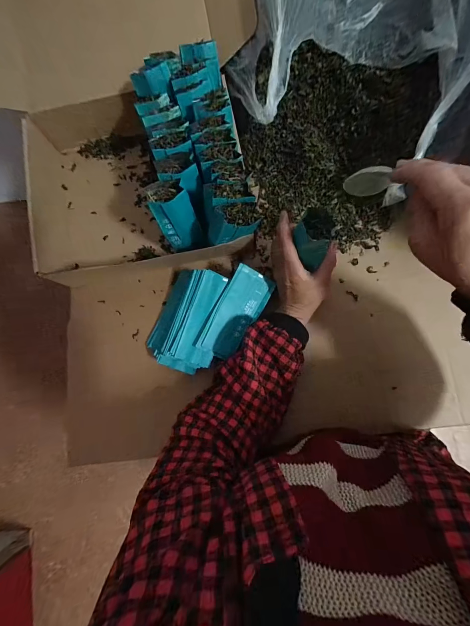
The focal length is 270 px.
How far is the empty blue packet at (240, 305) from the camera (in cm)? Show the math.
Edge pixels: (262, 274), (213, 356)
Real span ≈ 14.4 cm
Span in the image = √((262 − 213)² + (356 − 274)²) = 96 px
Distance from the camera = focal length × real span ÷ span in the image = 270 × 14.4 ÷ 96 = 40.5 cm
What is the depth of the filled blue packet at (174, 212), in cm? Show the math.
Edge pixels: (159, 181), (186, 251)
Real span ≈ 10.6 cm
Span in the image = √((186 − 159)² + (251 − 181)²) = 75 px
Distance from the camera = focal length × real span ÷ span in the image = 270 × 10.6 ÷ 75 = 38.2 cm
